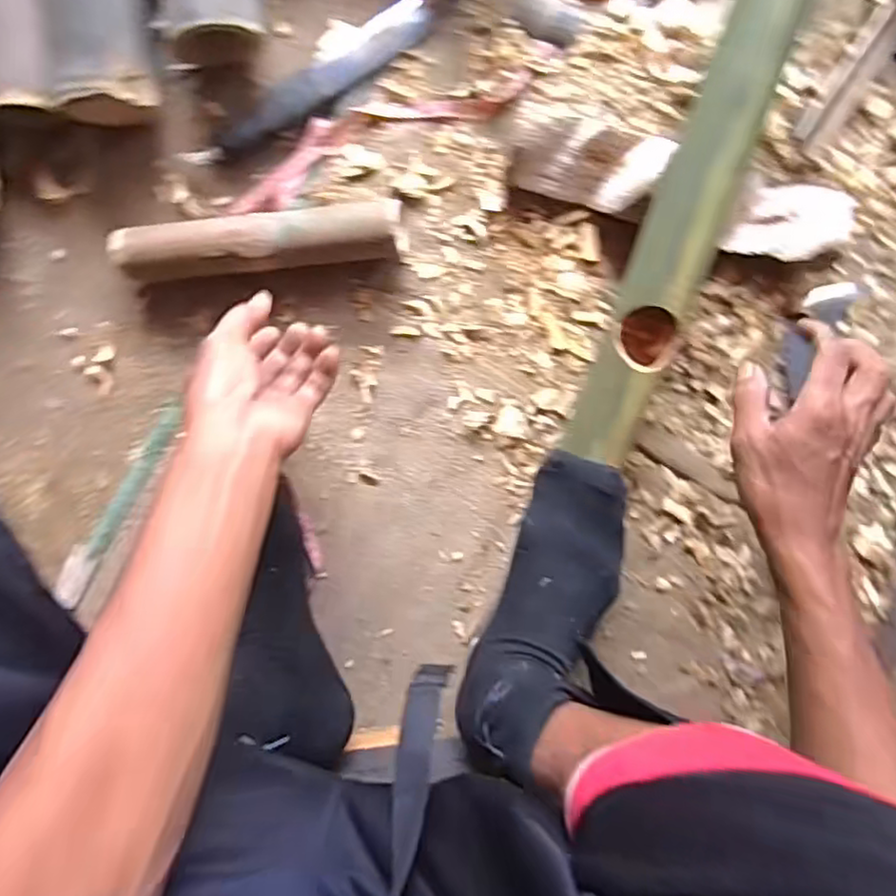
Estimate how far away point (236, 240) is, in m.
0.54
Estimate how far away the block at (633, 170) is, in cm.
58.3
